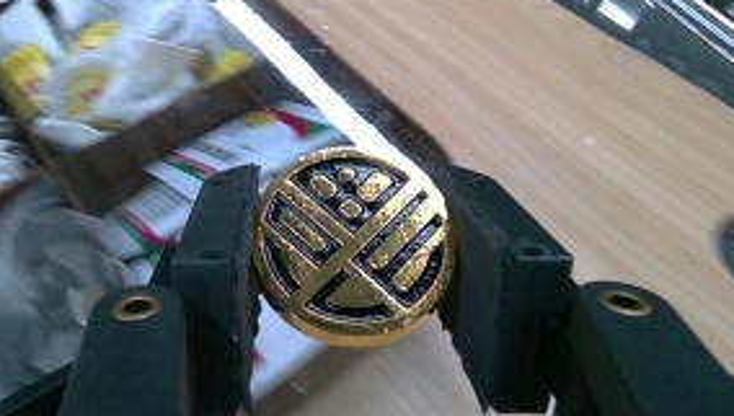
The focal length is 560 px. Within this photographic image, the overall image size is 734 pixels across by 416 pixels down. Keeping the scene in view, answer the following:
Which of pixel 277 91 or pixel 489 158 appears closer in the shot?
pixel 277 91

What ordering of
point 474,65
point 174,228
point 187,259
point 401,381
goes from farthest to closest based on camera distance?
1. point 474,65
2. point 401,381
3. point 174,228
4. point 187,259

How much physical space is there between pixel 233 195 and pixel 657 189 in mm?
287

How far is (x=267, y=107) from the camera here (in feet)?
0.884

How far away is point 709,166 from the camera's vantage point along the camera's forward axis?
0.331 m

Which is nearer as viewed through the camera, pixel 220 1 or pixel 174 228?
pixel 174 228

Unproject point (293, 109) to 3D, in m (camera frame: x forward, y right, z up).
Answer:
(0.263, -0.035, 0.047)

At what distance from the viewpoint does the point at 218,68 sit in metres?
0.257

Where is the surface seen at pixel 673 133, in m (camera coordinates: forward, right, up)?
(0.342, 0.173, 0.044)

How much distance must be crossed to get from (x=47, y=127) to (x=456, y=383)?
0.204 m

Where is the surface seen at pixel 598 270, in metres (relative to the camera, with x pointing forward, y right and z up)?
(0.285, 0.108, -0.029)

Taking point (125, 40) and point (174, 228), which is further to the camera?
point (125, 40)

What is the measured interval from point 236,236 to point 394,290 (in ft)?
0.083

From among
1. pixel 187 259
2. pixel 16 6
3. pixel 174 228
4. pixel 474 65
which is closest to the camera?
pixel 187 259

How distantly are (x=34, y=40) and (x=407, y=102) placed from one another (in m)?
0.202

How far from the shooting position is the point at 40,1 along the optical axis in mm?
266

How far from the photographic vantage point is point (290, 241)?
89 millimetres

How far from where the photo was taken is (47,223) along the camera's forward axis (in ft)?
0.623

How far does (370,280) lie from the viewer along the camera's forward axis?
0.087 metres

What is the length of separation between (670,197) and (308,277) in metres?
0.283

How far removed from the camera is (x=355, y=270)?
0.087 metres

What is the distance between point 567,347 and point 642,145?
0.293m

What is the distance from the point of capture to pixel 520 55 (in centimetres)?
36.3
